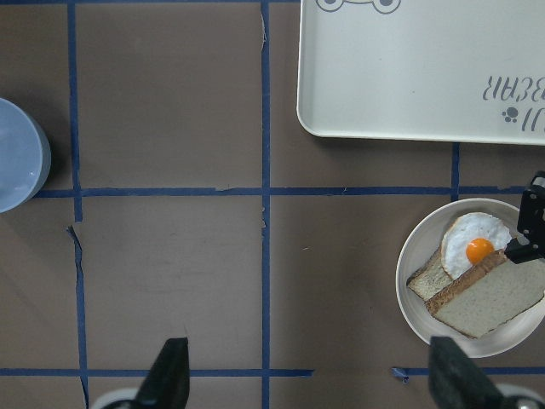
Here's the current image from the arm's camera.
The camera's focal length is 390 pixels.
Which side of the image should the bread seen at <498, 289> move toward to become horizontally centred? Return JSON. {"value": "left"}
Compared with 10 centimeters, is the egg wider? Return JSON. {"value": false}
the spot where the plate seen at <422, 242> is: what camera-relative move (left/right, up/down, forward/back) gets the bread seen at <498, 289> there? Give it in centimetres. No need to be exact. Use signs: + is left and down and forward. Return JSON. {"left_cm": 8, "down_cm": -5, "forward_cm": 3}
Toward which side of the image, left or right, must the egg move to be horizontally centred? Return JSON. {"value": "left"}
